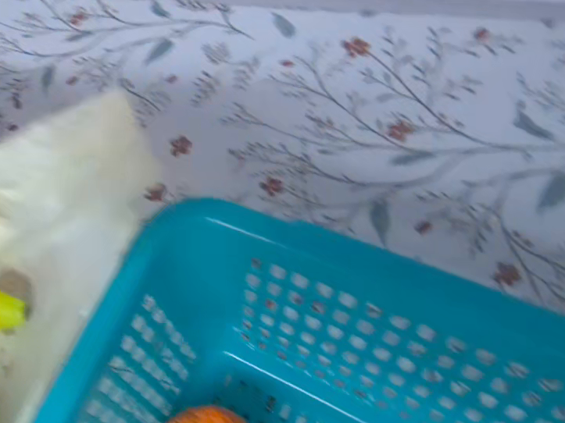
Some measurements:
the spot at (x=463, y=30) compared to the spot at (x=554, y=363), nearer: the spot at (x=554, y=363)
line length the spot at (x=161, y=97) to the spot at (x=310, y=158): 12.6 centimetres
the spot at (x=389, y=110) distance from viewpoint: 42.4 centimetres
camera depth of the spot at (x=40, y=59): 44.1 centimetres
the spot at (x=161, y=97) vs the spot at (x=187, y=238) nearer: the spot at (x=187, y=238)
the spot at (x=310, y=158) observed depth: 40.2 centimetres
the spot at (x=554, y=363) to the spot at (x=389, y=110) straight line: 22.3 centimetres
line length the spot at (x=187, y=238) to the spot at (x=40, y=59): 28.3 centimetres
